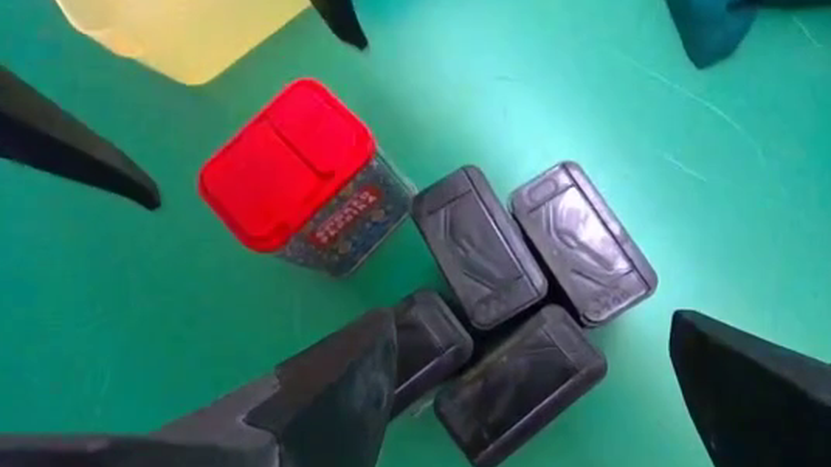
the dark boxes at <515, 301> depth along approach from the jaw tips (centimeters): 6.3
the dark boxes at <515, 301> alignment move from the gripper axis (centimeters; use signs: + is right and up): (-0.1, -2.6)
